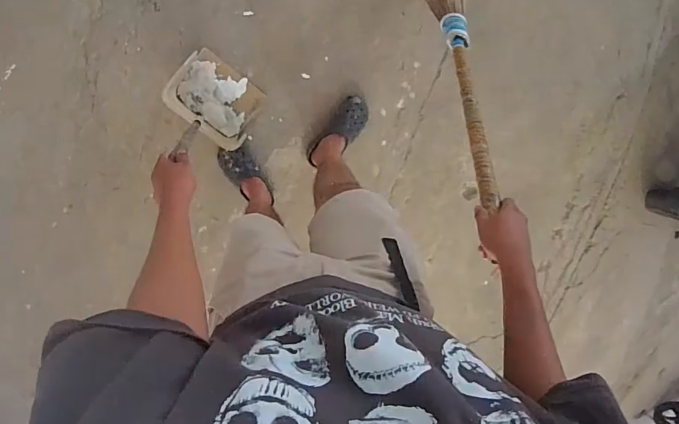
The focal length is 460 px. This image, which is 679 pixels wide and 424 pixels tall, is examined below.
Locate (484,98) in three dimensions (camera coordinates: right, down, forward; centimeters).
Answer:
(48.8, -37.7, 145.0)

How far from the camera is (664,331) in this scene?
2.122 meters

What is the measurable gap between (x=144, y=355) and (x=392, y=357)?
20.4 centimetres

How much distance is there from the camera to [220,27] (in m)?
1.232

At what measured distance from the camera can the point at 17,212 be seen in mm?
1271

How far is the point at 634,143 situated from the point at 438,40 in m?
1.028

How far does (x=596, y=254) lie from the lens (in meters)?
1.798

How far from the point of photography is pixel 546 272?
1.768 metres

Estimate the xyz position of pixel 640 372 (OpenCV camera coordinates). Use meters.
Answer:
(1.764, 0.983, 2.165)

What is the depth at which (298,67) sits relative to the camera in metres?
1.329

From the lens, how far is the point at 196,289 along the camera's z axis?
50.9cm

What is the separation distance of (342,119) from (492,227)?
2.761 ft

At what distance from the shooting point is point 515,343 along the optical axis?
0.531 metres

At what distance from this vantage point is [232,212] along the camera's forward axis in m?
1.372

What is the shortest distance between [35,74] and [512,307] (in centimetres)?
141.2

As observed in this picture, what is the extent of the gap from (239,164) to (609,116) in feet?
4.634

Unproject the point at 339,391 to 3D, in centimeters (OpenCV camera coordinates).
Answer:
(0.0, 14.8, 35.6)
